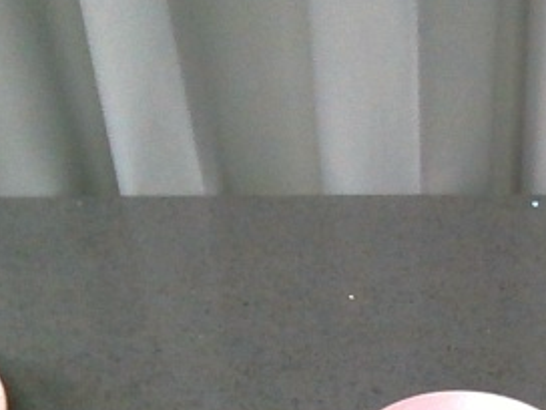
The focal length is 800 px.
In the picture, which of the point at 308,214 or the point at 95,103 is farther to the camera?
the point at 95,103

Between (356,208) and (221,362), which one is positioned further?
(356,208)

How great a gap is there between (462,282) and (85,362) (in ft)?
0.89

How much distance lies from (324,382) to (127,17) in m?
0.36

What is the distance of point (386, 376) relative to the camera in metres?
0.49

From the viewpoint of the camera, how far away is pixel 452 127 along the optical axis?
0.69 metres

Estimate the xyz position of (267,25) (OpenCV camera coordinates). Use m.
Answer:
(-0.001, -0.147, 0.700)

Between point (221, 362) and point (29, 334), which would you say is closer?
point (221, 362)

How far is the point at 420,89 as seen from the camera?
26.13 inches

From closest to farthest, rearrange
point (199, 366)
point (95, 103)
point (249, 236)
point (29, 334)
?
point (199, 366) → point (29, 334) → point (249, 236) → point (95, 103)

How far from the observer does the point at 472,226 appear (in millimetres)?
670

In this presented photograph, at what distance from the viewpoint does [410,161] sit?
0.69 meters

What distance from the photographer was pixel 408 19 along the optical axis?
0.64 m

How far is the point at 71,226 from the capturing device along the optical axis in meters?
0.73

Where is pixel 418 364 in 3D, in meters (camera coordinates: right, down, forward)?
(0.092, 0.101, 0.497)

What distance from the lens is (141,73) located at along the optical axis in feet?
2.34

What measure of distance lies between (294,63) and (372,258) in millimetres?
188

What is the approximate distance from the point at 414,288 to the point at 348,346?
8.7 cm

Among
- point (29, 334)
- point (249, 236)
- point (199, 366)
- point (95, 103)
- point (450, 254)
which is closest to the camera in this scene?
point (199, 366)

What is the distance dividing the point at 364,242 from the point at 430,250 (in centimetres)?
5.6

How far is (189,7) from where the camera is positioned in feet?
2.28

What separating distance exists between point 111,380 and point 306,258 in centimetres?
19.2

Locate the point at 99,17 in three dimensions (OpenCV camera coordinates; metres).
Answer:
(-0.135, -0.147, 0.695)
